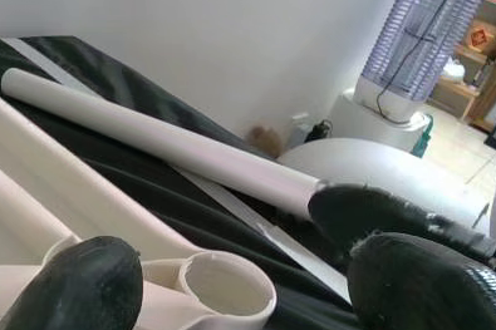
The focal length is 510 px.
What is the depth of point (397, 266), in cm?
8.2
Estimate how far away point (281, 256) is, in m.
0.348
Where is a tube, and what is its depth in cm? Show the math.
Location: (265, 180)
Edge pixels: (153, 155), (165, 123)
Size in pixels = √((165 − 153)² + (155 − 123)²) = 34 px
Real size ≈ 2.6 cm
Depth = focal length × real size ÷ size in pixels = 510 × 2.6 ÷ 34 = 39.0 cm
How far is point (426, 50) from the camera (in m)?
1.123
